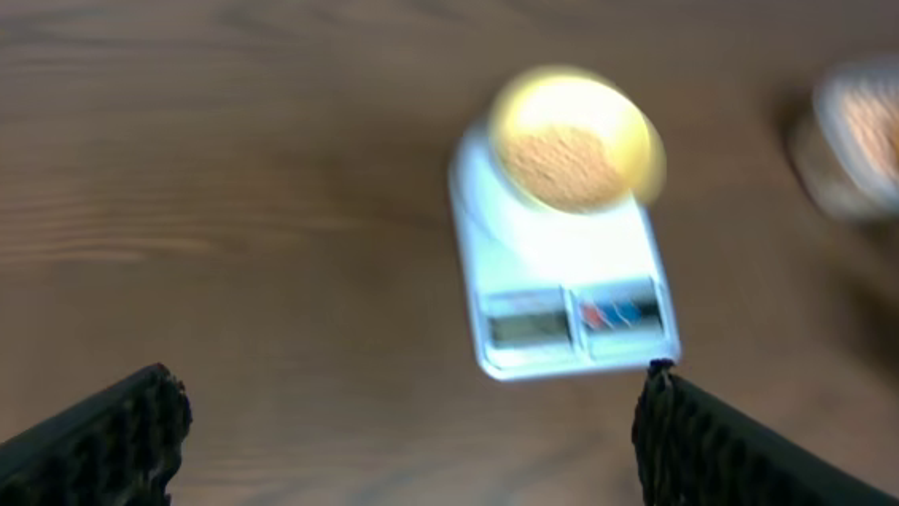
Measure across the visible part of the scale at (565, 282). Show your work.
Actual size: about 15.8 cm
Opposite edges: (462, 259), (650, 230)
Size in the image = sqrt((650 - 462)^2 + (259 - 230)^2) = 190 px
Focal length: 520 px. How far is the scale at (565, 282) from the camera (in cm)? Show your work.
Distance = focal length * actual size / size in the image = 520 * 15.8 / 190 = 43.2 cm
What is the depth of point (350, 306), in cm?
41.3
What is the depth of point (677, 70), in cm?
52.0
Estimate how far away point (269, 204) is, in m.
0.444
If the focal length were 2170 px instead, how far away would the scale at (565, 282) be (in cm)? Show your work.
Distance = focal length * actual size / size in the image = 2170 * 15.8 / 190 = 180.5 cm
